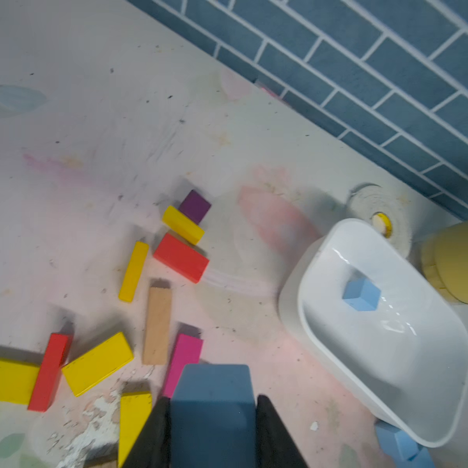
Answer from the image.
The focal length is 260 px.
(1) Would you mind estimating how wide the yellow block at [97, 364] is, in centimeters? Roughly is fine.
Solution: 3
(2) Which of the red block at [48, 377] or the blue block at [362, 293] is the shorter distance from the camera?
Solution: red block
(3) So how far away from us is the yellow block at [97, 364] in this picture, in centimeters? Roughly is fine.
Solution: 25
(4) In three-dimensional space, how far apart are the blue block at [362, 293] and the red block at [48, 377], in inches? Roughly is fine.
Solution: 15
